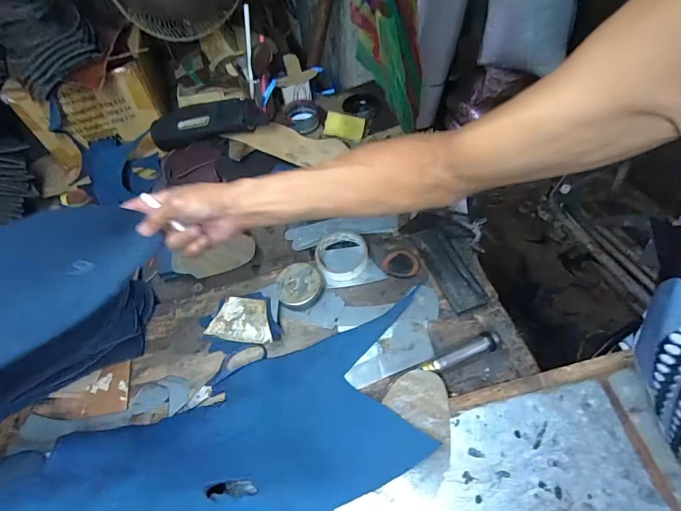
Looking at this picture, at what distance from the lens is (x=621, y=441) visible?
0.40 meters

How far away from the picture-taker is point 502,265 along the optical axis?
5.083 ft

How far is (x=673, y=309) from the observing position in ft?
0.91

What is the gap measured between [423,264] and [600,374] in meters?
0.26

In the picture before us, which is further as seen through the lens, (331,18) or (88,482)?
(331,18)

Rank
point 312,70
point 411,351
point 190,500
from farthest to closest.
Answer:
1. point 312,70
2. point 411,351
3. point 190,500

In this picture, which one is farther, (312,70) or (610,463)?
(312,70)

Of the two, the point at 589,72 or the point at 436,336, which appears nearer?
the point at 589,72

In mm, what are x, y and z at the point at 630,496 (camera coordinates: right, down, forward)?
(299, 249, 373)

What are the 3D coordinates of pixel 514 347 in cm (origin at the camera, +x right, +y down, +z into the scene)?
(23.9, 12.6, 49.6)

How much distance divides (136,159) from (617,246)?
169.2cm

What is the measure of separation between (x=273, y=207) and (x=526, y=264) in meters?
1.42

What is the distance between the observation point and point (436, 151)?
36.8 cm

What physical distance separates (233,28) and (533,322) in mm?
1402

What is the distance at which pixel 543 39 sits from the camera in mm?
1532

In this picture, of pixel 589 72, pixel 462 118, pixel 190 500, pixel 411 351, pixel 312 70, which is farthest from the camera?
pixel 462 118

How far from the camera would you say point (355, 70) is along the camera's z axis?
0.94 meters

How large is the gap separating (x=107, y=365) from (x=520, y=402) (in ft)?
1.93

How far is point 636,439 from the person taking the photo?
1.298 ft

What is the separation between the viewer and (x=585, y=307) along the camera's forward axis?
1.40 meters

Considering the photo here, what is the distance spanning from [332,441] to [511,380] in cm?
24.0

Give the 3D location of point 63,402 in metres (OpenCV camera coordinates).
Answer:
(-0.410, 0.218, 0.535)

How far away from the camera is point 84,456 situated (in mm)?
427
